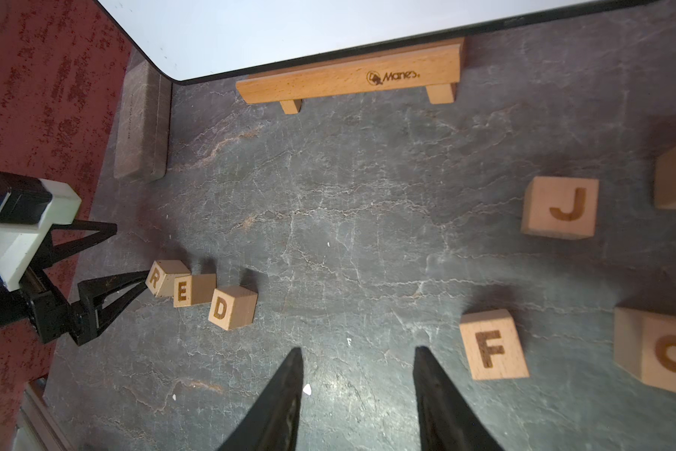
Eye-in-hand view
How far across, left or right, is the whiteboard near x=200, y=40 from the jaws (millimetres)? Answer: I'd say 141mm to the left.
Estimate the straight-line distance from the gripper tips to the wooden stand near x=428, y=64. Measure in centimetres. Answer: The wooden stand near x=428, y=64 is 16.0cm away.
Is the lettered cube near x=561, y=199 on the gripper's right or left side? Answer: The answer is right.
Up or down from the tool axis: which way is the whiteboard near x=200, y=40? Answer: Move up.
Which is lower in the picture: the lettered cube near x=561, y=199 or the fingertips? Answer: In the picture, the fingertips appear lower than the lettered cube near x=561, y=199.
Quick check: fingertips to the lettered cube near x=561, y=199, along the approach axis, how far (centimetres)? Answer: 6.9cm from the fingertips.
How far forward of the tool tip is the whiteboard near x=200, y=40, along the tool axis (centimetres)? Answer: Something like 20.5cm.
